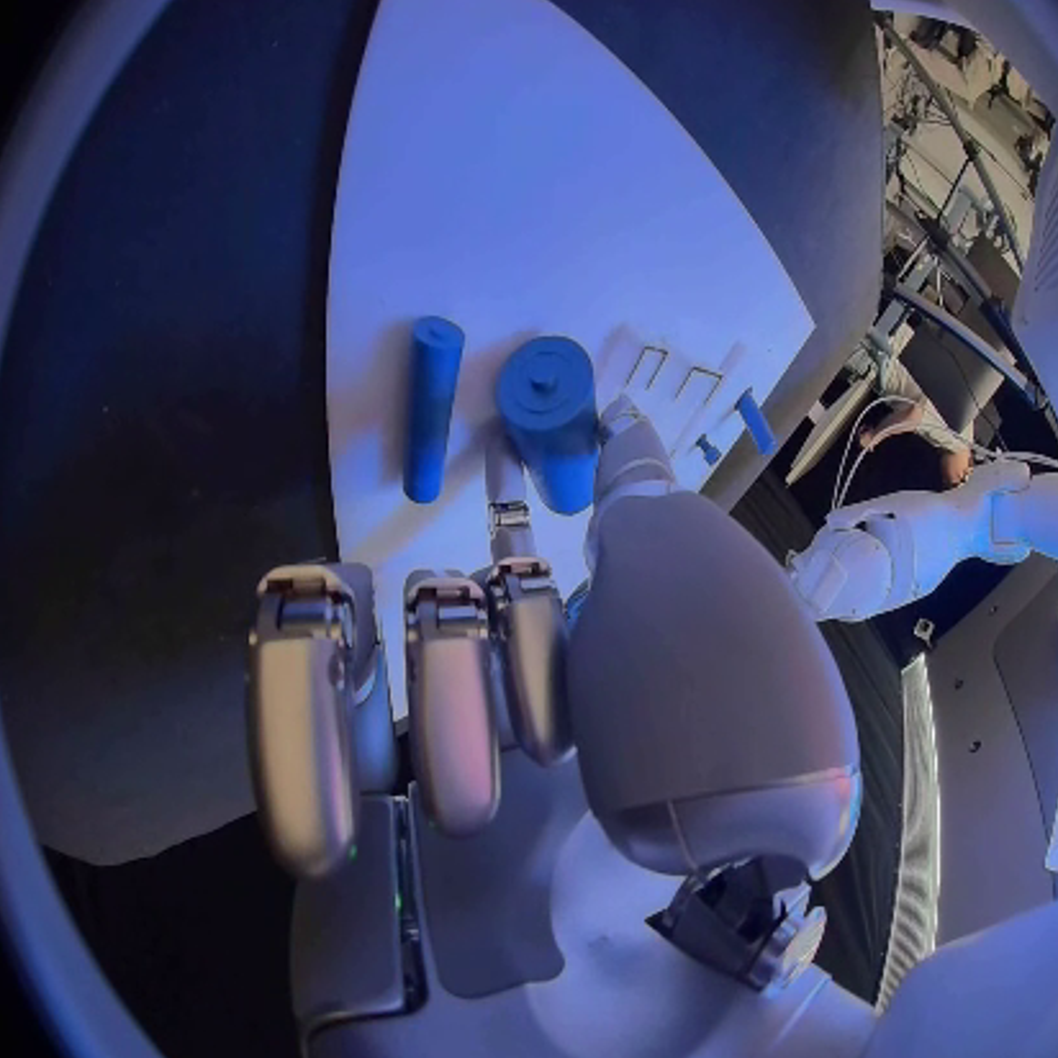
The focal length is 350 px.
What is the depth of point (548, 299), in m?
0.102
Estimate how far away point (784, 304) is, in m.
0.205
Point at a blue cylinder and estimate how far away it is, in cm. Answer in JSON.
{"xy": [437, 345], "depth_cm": 7.6}
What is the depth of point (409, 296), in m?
0.074
